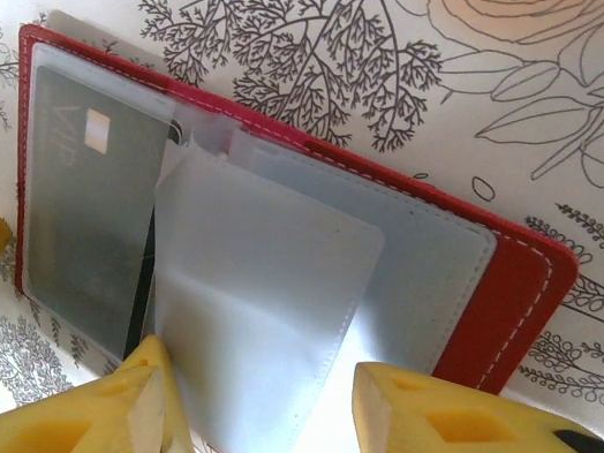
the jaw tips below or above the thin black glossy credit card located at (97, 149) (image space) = Below.
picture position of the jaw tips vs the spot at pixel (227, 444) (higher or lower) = Higher.
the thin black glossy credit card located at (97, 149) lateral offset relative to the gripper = 0.045m to the left.
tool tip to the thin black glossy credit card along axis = 0.055m.
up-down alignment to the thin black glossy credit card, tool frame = 0.034m up.
